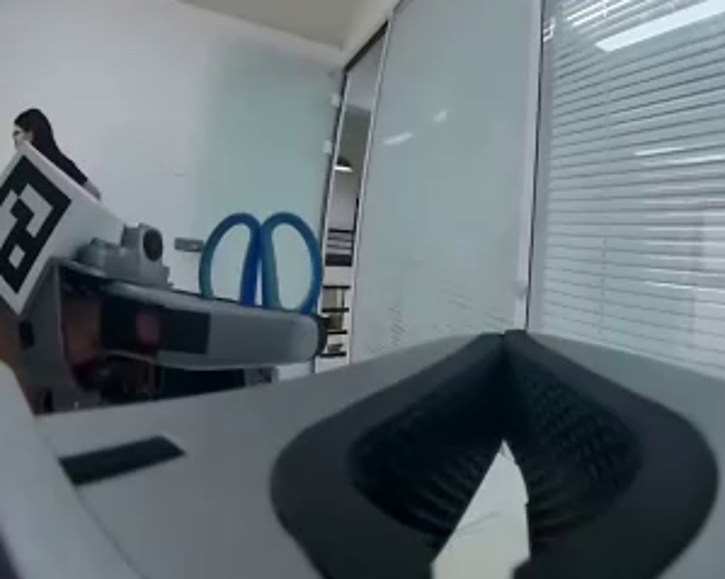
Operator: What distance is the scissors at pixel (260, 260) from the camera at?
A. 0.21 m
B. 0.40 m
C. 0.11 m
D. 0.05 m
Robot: A
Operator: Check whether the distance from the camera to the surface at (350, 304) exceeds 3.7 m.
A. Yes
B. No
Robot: B
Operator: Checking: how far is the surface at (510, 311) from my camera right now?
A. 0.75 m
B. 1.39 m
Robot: A
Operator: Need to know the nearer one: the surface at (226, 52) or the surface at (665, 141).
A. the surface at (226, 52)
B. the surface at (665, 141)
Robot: B
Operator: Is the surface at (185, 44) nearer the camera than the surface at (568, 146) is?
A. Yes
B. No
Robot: B
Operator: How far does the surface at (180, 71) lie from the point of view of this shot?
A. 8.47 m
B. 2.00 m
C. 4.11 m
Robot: B
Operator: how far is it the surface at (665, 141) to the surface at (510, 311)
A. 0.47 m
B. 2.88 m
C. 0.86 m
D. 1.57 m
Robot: A
